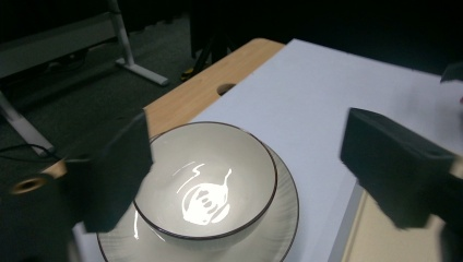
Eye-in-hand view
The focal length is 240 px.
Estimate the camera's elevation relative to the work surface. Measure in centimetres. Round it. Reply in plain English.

The camera is at 22 centimeters.

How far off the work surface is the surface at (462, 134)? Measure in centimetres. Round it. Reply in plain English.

Its height is 0 centimeters.

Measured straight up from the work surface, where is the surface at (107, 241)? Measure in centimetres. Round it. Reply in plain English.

Its height is 3 centimeters.

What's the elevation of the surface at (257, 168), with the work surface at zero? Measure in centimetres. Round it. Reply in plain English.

Its height is 5 centimeters.

